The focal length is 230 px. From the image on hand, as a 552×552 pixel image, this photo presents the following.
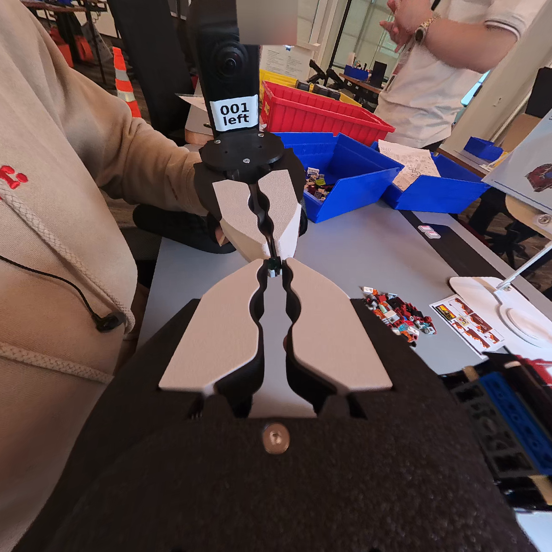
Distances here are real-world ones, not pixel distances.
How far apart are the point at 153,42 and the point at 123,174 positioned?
0.93m

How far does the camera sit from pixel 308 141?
0.59 m

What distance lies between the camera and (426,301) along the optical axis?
1.283 ft

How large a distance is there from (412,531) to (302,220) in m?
0.20

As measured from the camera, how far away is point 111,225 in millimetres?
235

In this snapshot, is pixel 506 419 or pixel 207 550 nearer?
pixel 207 550

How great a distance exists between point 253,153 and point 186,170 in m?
0.14

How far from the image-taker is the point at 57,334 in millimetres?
155

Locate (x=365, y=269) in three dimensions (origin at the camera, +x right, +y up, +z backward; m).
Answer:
(0.159, 0.012, -0.413)

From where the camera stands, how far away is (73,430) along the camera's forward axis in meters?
0.16

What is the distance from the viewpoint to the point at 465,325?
0.37 metres

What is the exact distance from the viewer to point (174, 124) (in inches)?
38.98

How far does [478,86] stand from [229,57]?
5726mm

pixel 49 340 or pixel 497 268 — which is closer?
pixel 49 340

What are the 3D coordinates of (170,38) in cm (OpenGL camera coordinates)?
(-44.3, 99.7, -97.4)

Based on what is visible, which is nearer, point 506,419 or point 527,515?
point 506,419

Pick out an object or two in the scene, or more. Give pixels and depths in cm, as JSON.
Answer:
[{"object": "standing person", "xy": [433, 74], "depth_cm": 77.4}, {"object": "red bin", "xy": [313, 116], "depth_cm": 69.7}, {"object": "sticker sheet", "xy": [466, 325], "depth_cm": 37.0}]

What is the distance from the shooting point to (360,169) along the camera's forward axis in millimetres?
636
